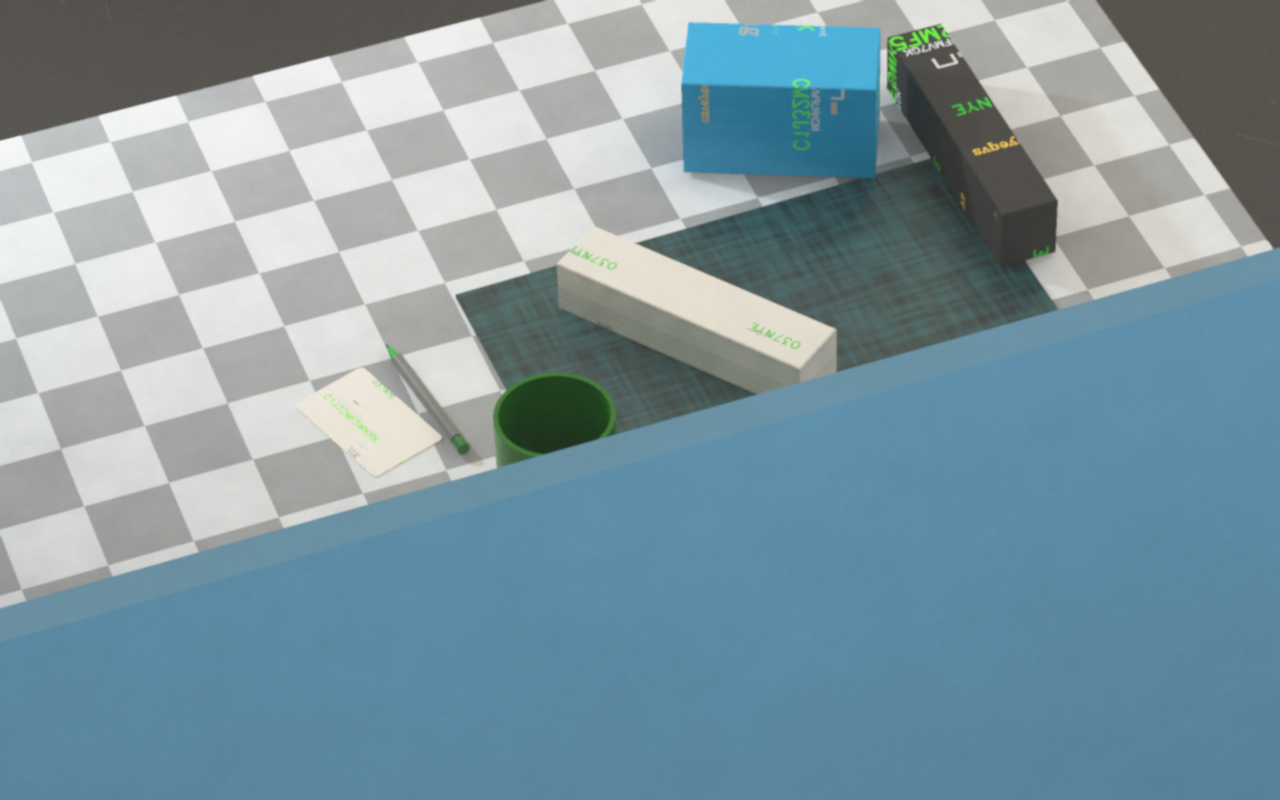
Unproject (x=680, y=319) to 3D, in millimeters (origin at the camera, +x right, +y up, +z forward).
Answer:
(26, 51, 2893)

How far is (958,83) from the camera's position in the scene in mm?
3037

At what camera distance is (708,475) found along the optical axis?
2103 millimetres

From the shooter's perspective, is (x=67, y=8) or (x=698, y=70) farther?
(x=67, y=8)

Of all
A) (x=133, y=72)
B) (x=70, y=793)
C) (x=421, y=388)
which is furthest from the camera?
(x=133, y=72)

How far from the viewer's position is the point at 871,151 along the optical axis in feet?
9.922

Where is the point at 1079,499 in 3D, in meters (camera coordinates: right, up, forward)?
(0.212, -0.048, 2.208)

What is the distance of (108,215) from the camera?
304.0cm

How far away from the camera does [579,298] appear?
9.645 feet

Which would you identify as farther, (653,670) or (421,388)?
(421,388)

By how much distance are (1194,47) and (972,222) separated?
1.148 meters

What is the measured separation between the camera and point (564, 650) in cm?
214.7

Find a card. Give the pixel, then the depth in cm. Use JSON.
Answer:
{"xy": [368, 422], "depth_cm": 289.0}

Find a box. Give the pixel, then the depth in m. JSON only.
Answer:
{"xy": [781, 100], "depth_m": 3.000}

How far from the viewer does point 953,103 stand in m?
3.022

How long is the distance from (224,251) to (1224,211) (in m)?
0.657

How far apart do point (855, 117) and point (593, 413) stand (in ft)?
1.066

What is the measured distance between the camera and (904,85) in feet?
10.060

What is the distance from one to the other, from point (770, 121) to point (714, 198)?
0.065 metres
